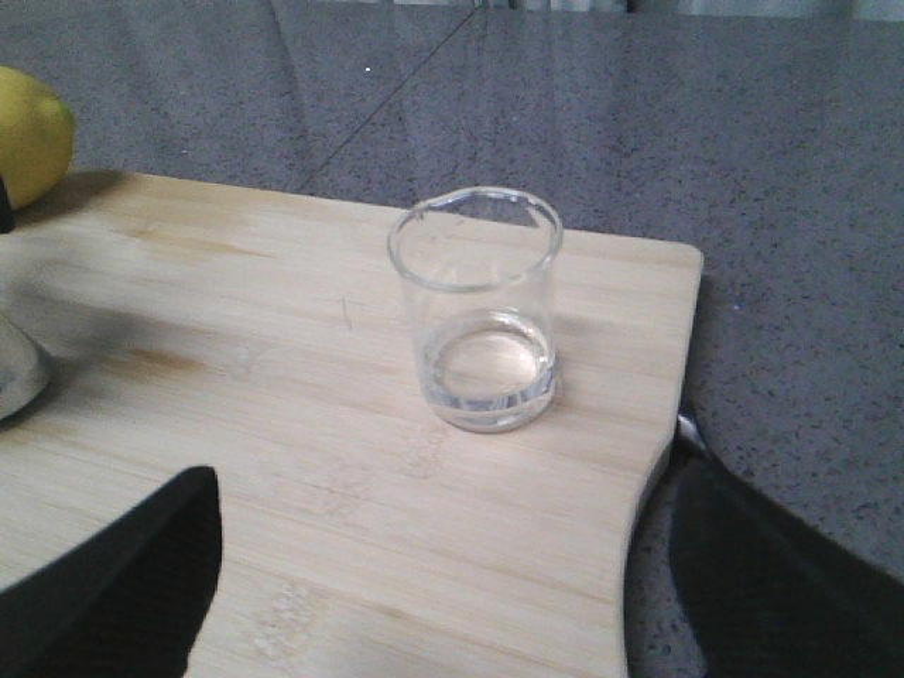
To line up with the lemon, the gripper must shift left.
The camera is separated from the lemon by 12in.
